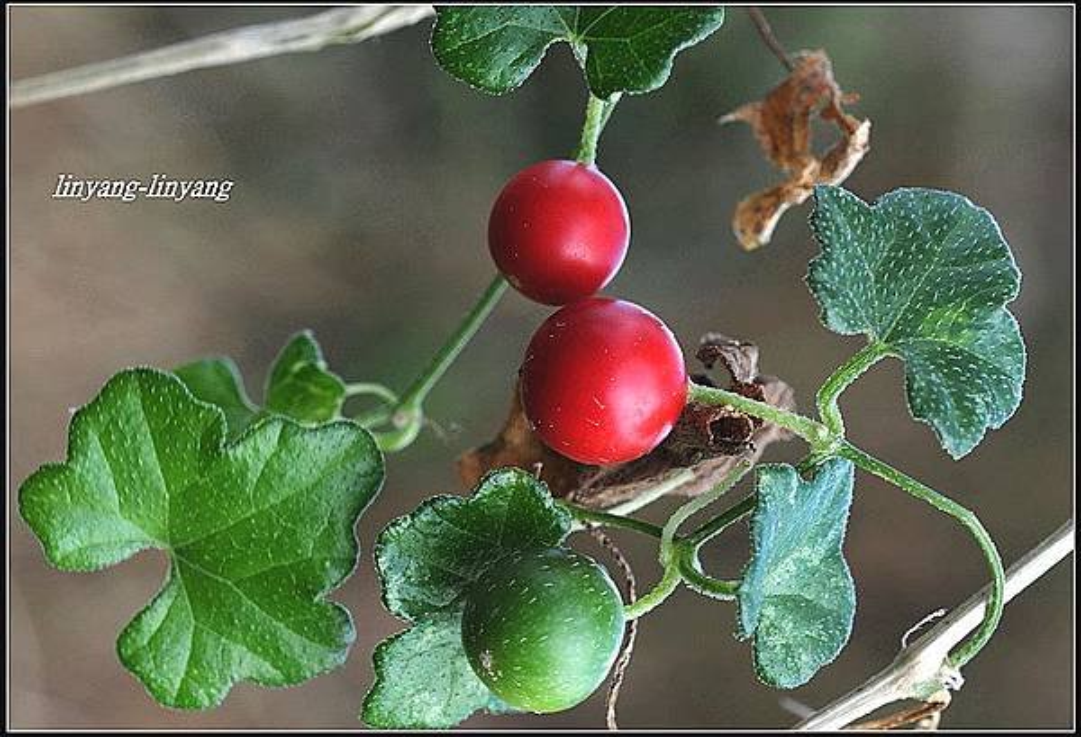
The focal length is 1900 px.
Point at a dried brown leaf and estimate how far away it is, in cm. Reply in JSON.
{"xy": [671, 456], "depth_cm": 12.4}
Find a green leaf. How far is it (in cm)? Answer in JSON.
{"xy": [211, 532], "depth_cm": 12.4}
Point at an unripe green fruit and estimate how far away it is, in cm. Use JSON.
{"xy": [543, 629], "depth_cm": 10.9}
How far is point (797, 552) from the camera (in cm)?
11.4
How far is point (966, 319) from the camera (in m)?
0.117
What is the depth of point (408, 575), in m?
0.116
